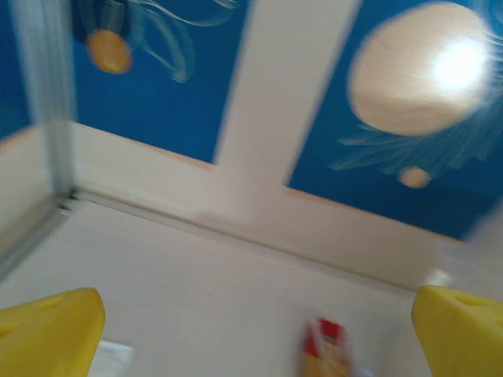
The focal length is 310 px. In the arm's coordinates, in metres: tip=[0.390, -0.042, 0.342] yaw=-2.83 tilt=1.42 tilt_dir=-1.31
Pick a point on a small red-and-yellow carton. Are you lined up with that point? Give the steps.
Small red-and-yellow carton: pixel (326, 349)
Spot straight below the gripper: below the image
Offset right in the image ≈ 0.171 m
Offset up in the image ≈ 0.145 m
Image right, in the arm's axes = (cos(yaw), sin(yaw)) = (cos(-2.83), sin(-2.83)) = (-0.952, -0.307)
Image up, in the arm's axes = (-sin(yaw), cos(yaw)) = (0.307, -0.952)
Move = offset right × image right + offset up × image up = 0.171 × (-0.952, -0.307) + 0.145 × (0.307, -0.952) = (-0.118, -0.191) m
Target = tip + move = (0.390, -0.042) + (-0.118, -0.191) = (0.272, -0.233) m
Length of the move = √((-0.118)² + (-0.191)²) = 0.225 m
Lined up (within 0.02 m)? 0.225 ≥ 0.02, so no
